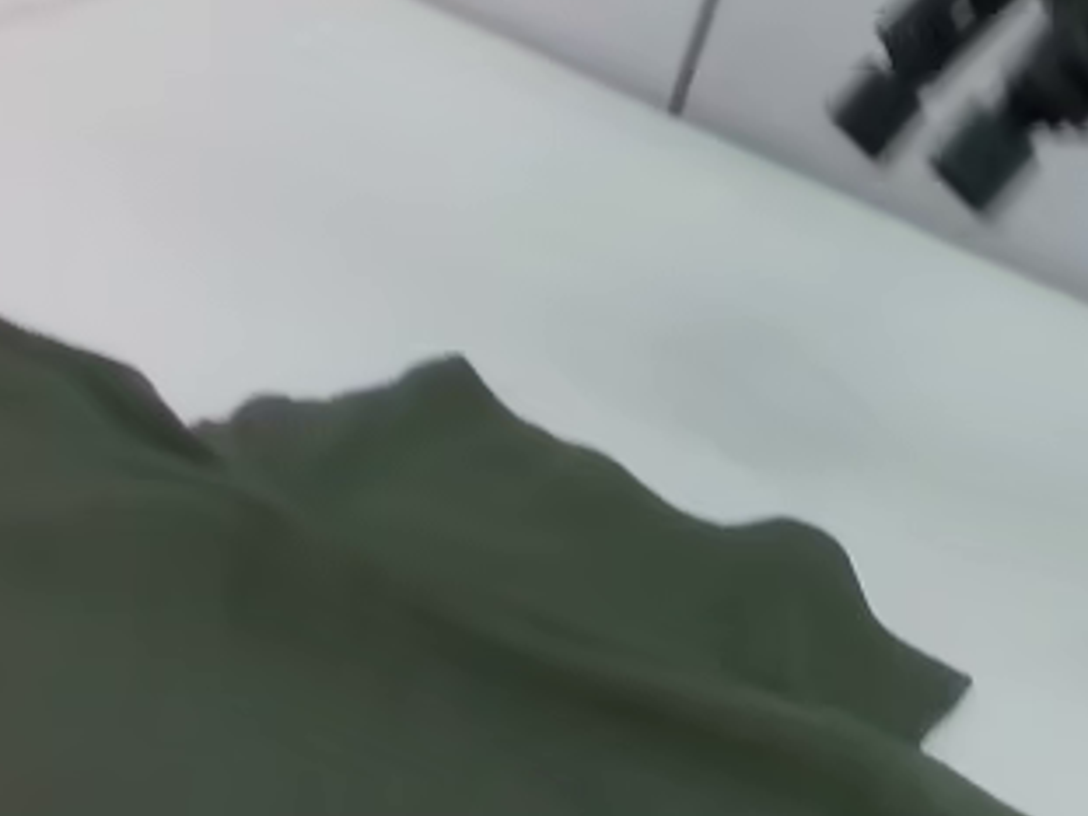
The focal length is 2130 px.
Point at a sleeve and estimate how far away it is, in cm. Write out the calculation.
Pixel: (481, 502)
Edges: (301, 403), (945, 713)
Span in pixels = √((945 − 301)² + (713 − 403)²) = 715 px
True span ≈ 18.2 cm
Distance from the camera = focal length × true span / span in pixels = 2130 × 18.2 / 715 = 54.2 cm
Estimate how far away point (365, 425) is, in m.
0.55
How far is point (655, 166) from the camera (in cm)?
77.7
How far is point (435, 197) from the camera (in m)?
0.69
